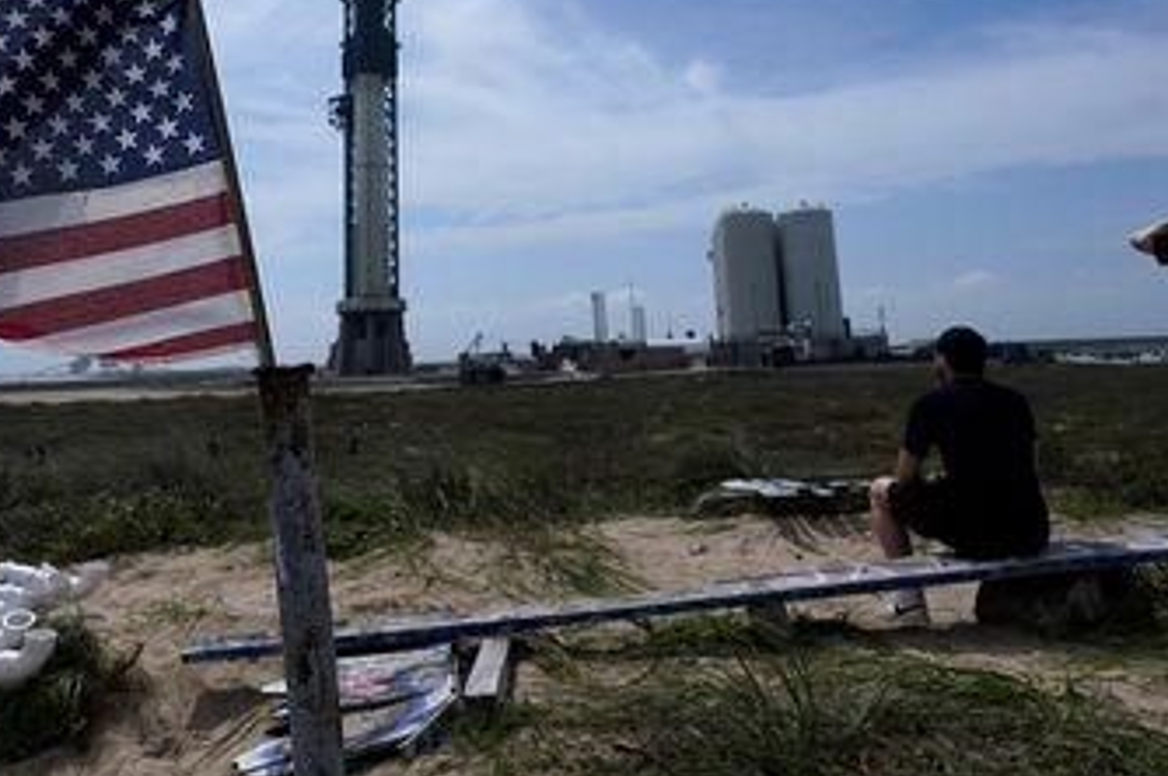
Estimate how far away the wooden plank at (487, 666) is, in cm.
537.1
